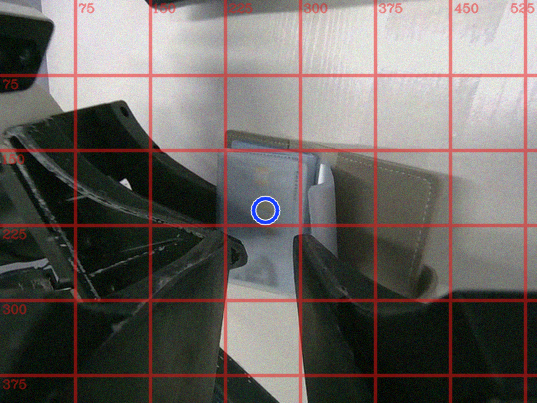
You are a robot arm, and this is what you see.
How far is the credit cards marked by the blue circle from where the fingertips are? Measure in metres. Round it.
~0.05 m
